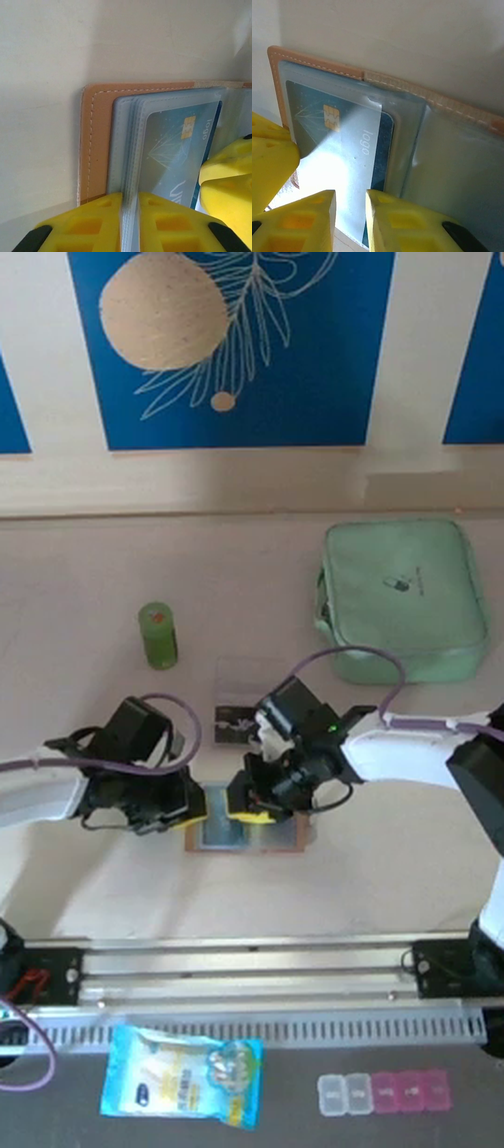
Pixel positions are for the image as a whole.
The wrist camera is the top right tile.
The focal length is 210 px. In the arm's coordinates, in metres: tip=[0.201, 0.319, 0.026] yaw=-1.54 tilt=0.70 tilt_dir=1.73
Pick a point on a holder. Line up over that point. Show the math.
Holder: at (323, 68)
Going straight down, the gripper lands at: (359, 192)
Error right in the picture ≈ -0.024 m
Error up in the picture ≈ 0.054 m
Picture right, in the arm's axes = (cos(yaw), sin(yaw)) = (cos(-1.54), sin(-1.54)) = (0.031, -1.000)
Picture up, in the arm's axes = (-sin(yaw), cos(yaw)) = (1.000, 0.031)
Move = error right * picture right + error up * picture up = -0.024 * (0.031, -1.000) + 0.054 * (1.000, 0.031) = (0.053, 0.026) m
Goal = tip + move = (0.201, 0.319) + (0.053, 0.026) = (0.254, 0.345) m
Distance to move = sqrt(0.053^2 + 0.026^2) = 0.059 m
Lined up already (within 0.02 m)? 0.059 >= 0.02, so no
